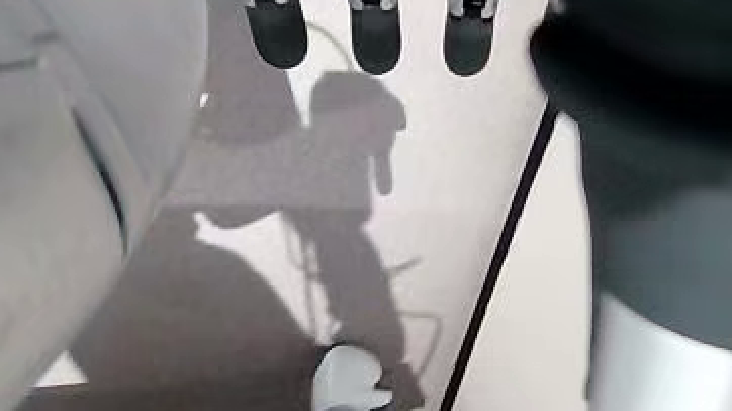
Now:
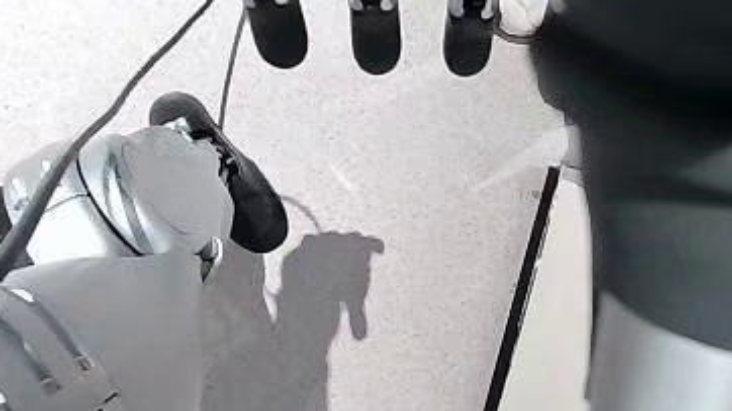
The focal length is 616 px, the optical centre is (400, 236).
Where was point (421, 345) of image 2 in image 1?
[461, 106]
